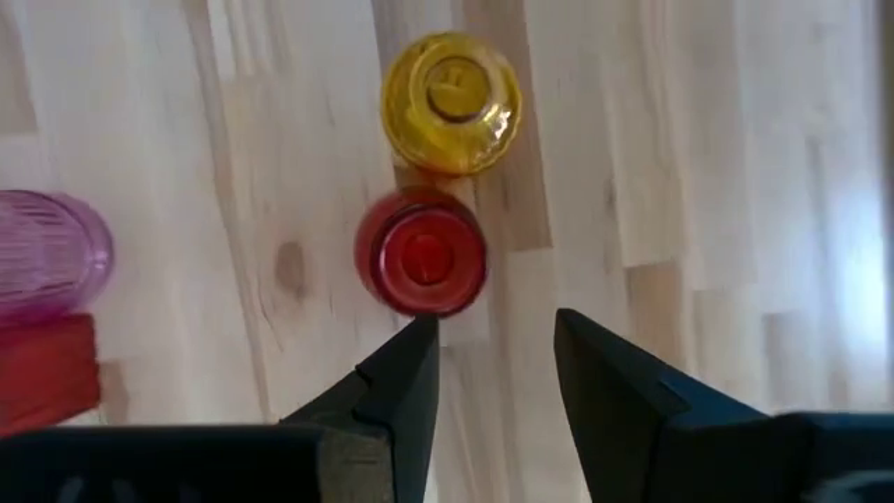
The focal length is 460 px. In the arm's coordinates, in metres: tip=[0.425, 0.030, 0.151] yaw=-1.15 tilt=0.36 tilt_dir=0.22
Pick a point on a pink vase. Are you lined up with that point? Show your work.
Pink vase: pixel (57, 256)
Going straight down, the gripper lands at: (453, 282)
Offset right in the image: about -0.189 m
Offset up in the image: about 0.016 m
Image right, in the arm's axes = (cos(yaw), sin(yaw)) = (cos(-1.15), sin(-1.15)) = (0.408, -0.913)
Image up, in the arm's axes = (-sin(yaw), cos(yaw)) = (0.913, 0.408)
Move = offset right * image right + offset up * image up = -0.189 * (0.408, -0.913) + 0.016 * (0.913, 0.408) = (-0.063, 0.179) m
Target = tip + move = (0.425, 0.030) + (-0.063, 0.179) = (0.362, 0.209) m
Distance to move = sqrt((-0.063)^2 + 0.179^2) = 0.190 m
Lined up (within 0.02 m)? 0.190 >= 0.02, so no
